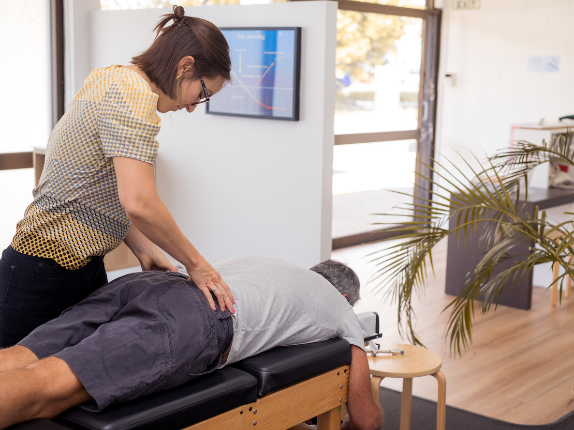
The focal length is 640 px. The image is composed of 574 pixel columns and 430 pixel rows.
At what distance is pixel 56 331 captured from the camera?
1.49m

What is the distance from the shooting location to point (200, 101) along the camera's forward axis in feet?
5.20

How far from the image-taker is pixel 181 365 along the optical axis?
57.5 inches

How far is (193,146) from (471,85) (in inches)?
124

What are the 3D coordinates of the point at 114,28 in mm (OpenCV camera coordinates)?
(-984, -1066, 3675)

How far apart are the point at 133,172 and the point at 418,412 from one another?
1603 mm

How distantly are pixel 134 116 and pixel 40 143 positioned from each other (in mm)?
2534

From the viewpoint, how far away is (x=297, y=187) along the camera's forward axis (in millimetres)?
3072

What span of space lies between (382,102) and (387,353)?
3.70 m

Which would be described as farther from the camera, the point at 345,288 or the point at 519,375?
the point at 519,375

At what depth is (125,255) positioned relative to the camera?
3.89m

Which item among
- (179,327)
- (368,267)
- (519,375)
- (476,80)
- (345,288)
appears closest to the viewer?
(179,327)

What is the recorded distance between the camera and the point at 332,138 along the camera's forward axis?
9.82ft

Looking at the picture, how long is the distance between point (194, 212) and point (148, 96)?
2127 millimetres

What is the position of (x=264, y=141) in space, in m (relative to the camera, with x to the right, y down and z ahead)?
(-0.11, -0.36, 3.19)

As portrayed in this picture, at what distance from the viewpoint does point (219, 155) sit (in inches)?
133

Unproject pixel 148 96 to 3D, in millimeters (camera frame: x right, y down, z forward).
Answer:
(-305, -262, 1425)

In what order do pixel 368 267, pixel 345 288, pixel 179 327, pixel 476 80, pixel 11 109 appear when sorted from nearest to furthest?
pixel 179 327 < pixel 345 288 < pixel 11 109 < pixel 368 267 < pixel 476 80

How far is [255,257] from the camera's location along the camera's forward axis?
188 centimetres

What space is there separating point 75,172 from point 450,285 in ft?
10.2

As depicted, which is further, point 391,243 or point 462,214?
point 391,243

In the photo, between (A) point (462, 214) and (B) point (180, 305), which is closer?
(B) point (180, 305)

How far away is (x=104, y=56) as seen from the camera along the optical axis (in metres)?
3.78
